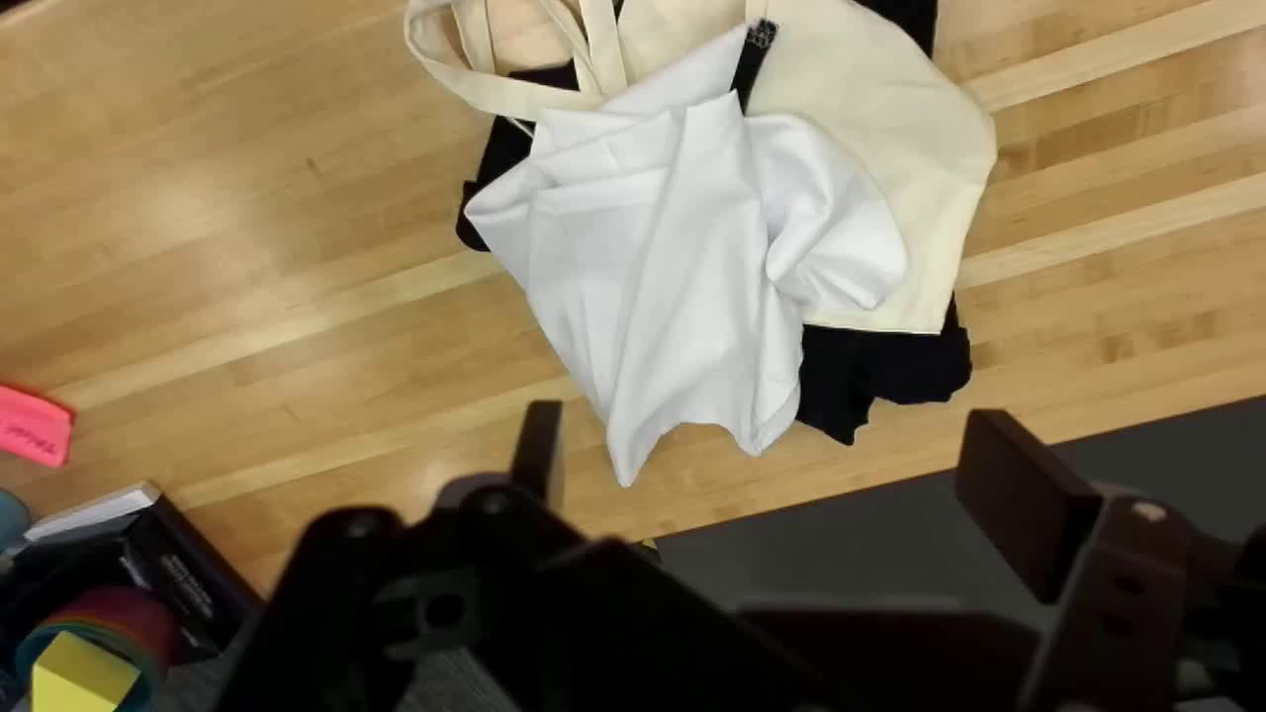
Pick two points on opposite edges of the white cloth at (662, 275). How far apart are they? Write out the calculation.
Physical span ≈ 25.3 cm
Edge pixels: (550, 340), (854, 165)
Apparent span = sqrt((854 - 550)^2 + (340 - 165)^2) = 351 px
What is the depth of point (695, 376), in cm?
55.4
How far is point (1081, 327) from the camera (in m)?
0.579
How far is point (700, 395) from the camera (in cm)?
58.5
